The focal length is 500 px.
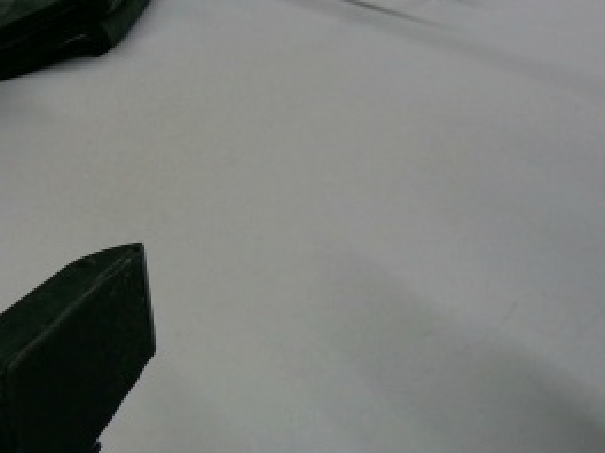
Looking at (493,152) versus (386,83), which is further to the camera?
(386,83)

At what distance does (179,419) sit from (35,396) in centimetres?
9.6

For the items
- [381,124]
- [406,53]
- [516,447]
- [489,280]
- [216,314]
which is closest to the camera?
[516,447]

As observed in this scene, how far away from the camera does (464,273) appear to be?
15.1cm

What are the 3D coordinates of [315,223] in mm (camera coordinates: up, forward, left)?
(1, 182, -5)

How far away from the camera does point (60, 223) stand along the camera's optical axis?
22.6 centimetres

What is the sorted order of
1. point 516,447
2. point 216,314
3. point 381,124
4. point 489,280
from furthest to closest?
point 381,124 → point 216,314 → point 489,280 → point 516,447

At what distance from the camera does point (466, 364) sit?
13.4 centimetres

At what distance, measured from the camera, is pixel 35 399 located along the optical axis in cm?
6.3

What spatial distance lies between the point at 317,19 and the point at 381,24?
38 millimetres

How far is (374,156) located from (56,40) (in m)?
0.23

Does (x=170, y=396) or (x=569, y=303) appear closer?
(x=569, y=303)

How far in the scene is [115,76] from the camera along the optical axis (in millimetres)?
292

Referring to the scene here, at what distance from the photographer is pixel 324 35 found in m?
0.26

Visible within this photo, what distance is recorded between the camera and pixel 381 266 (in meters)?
0.16

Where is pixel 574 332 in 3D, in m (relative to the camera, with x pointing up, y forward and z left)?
(-0.029, 0.130, -0.074)

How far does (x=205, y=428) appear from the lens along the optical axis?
147mm

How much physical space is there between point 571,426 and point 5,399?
11.9 cm

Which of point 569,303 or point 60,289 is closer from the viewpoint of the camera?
point 60,289

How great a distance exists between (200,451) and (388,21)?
0.21 m

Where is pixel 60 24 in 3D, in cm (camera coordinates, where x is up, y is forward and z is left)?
(12.1, 30.9, 14.4)

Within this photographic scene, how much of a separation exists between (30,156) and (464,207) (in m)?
0.22

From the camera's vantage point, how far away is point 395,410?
133mm
